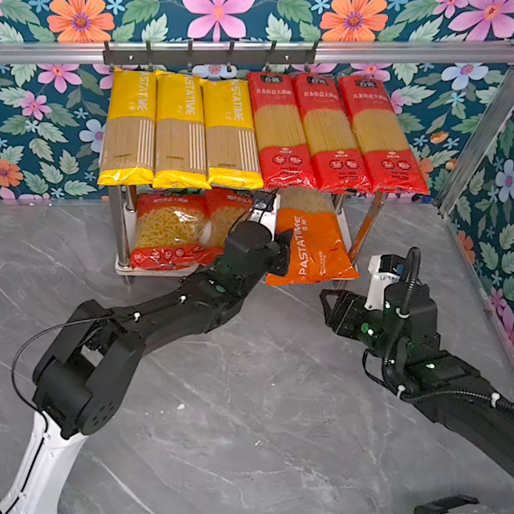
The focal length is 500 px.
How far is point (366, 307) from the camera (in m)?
0.775
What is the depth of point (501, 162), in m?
1.066
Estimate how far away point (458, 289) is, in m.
1.079
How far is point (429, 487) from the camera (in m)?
0.824
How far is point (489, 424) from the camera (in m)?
0.537
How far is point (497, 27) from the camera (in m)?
0.928
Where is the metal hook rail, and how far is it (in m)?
(231, 58), 0.933 m
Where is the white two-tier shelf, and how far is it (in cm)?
(122, 266), 103.0 cm
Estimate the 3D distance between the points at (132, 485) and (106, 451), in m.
0.074
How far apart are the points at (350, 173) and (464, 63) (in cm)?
45.0
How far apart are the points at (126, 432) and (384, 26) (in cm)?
88.3
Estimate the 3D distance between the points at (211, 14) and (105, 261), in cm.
54.9
